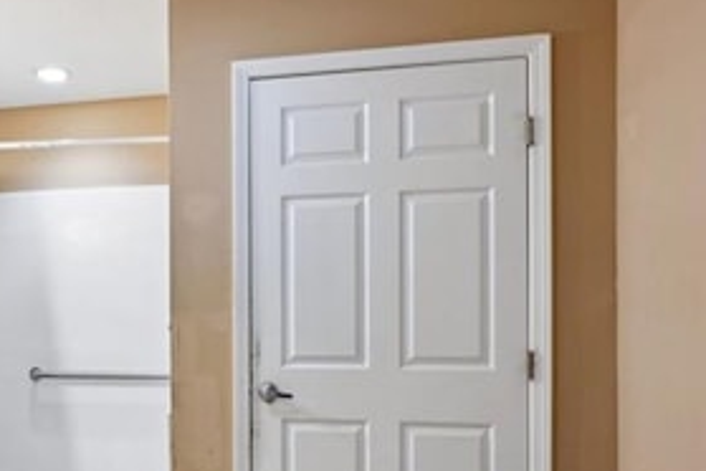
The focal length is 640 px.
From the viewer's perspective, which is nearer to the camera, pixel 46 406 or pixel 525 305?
pixel 525 305

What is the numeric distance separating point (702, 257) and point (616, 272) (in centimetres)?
43

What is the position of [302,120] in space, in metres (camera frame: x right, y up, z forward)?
(-0.19, 0.38, 2.25)

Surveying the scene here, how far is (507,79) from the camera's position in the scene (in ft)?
7.50

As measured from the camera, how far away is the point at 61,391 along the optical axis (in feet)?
10.4

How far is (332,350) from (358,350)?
8 cm

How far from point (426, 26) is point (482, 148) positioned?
0.44 meters

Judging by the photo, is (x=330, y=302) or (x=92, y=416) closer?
(x=330, y=302)

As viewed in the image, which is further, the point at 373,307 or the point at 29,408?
the point at 29,408

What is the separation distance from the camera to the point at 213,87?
7.40ft

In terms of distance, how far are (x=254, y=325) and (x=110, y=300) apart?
57.1 inches

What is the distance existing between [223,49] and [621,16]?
120 cm

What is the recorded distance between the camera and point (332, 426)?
83.8 inches

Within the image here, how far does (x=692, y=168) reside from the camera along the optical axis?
1873 millimetres

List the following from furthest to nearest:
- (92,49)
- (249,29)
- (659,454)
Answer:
(92,49)
(249,29)
(659,454)

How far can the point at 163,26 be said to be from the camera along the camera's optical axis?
2.64 m

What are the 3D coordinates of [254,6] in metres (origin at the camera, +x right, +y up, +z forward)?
(-0.36, 0.77, 2.30)

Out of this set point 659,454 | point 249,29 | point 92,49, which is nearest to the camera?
point 659,454

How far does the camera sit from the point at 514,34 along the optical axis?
2.31 metres

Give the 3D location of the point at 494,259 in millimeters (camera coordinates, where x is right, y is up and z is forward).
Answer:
(407, -91, 2218)

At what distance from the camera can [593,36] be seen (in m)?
2.32

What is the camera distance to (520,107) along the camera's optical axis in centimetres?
228

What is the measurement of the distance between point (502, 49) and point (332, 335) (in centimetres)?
103
